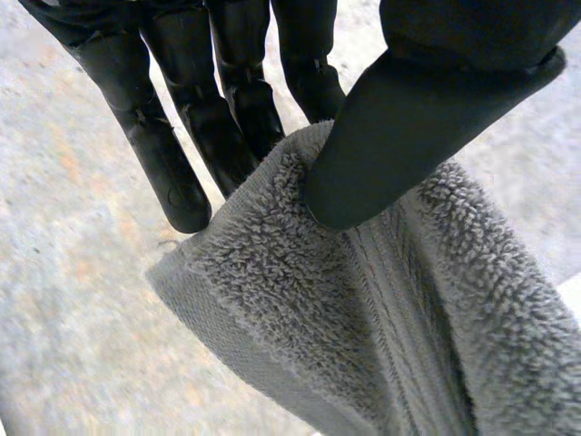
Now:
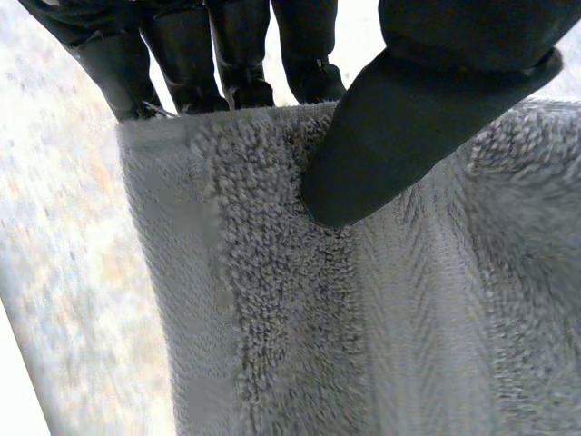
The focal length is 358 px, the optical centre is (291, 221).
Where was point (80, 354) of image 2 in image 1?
[43, 357]
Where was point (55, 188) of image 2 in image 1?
[19, 176]
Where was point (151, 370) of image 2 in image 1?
[119, 373]
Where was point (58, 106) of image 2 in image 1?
[22, 84]
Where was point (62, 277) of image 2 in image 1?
[25, 274]
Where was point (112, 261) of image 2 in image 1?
[80, 258]
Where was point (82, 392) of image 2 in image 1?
[44, 396]
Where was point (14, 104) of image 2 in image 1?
out of view
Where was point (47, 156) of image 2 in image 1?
[10, 140]
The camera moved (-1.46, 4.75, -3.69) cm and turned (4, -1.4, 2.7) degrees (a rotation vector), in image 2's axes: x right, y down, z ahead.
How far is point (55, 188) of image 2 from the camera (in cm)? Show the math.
Same point in image 1: (19, 176)
Lens distortion: small
Without the rotation = (19, 176) rotated by (-4, 1.4, -2.7) degrees = (33, 214)
Shift in y = 214 - 188 = 26 px
Pixels from centre = 214 - 221 = -7 px
Depth = (focal length * move down - pixels from centre * move ahead) / shift = (358 * 4.75 - (-7) * (-3.69)) / 26 = (1700.5 - 25.83) / 26 = 1674.67 / 26 = 64.4 cm
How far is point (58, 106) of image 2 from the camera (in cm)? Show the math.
Same point in image 1: (22, 84)
Lens distortion: small
Without the rotation = (22, 84) rotated by (-4, 1.4, -2.7) degrees = (36, 126)
Shift in x = 36 - 58 = -22 px
Pixels from centre = 36 - 291 = -255 px
Depth = (focal length * move right - pixels from centre * move ahead) / shift = (358 * (-1.46) - (-255) * (-3.69)) / (-22) = (-522.68 - 940.95) / (-22) = -1463.63 / (-22) = 66.5 cm
